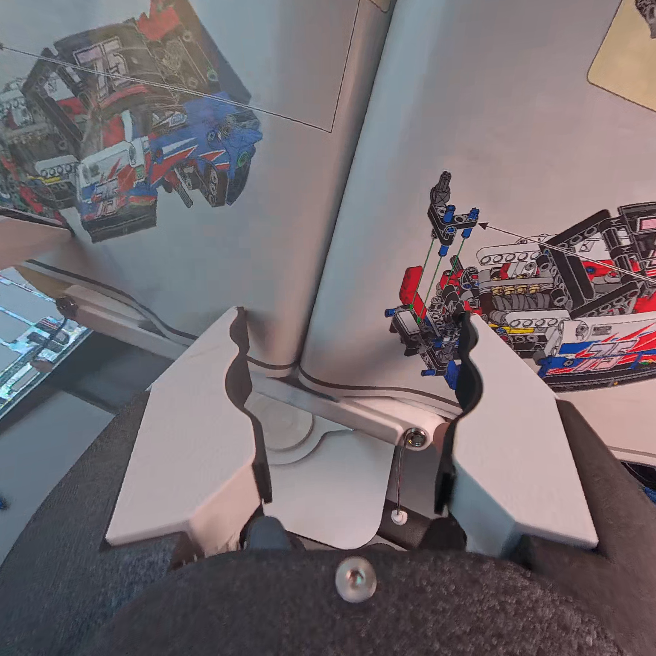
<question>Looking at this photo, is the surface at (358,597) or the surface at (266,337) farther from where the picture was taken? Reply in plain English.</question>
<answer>The surface at (266,337).</answer>
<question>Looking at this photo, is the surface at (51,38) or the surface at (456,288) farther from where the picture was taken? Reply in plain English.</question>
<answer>The surface at (51,38).</answer>
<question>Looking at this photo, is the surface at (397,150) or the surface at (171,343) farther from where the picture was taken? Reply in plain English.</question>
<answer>The surface at (171,343).</answer>
